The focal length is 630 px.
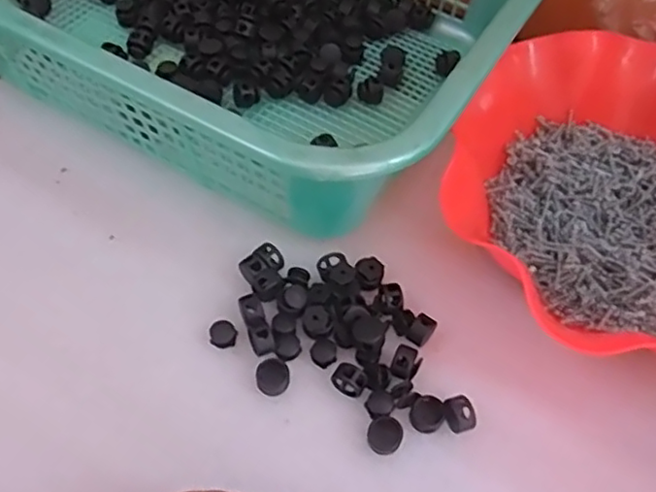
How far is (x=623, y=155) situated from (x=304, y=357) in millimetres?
238

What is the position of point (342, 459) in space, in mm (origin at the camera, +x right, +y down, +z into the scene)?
(7, 104, 307)

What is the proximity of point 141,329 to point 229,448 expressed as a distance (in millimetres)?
85

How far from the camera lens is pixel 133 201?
386 millimetres

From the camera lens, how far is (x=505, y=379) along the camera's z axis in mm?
327

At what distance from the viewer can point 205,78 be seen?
429 millimetres

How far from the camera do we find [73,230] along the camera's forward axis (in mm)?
375

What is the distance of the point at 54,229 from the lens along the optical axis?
0.376m

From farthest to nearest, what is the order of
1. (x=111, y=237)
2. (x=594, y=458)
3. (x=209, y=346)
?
(x=111, y=237)
(x=209, y=346)
(x=594, y=458)

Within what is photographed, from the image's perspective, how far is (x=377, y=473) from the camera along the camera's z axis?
30.5 centimetres

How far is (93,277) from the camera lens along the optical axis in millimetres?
361

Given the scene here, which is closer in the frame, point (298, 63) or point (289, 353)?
point (289, 353)

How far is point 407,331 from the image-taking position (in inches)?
13.09

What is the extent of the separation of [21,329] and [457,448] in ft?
0.789

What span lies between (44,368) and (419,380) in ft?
0.647

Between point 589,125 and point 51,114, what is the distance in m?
0.346

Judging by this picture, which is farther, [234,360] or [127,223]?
[127,223]

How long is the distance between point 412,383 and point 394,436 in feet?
0.092

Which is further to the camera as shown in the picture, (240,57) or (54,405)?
(240,57)

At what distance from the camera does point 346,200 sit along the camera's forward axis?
0.349 m

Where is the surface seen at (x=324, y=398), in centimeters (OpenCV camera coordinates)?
(-0.2, 7.7, 32.2)

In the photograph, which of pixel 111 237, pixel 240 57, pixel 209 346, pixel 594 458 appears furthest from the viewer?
pixel 240 57

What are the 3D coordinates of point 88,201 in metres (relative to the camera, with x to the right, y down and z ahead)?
(-0.146, -0.027, 0.389)
